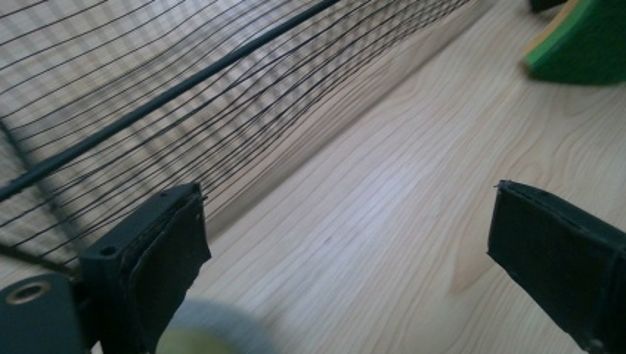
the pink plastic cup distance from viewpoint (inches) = not visible
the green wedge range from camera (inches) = 7.7
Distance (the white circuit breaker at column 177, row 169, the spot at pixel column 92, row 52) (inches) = not visible
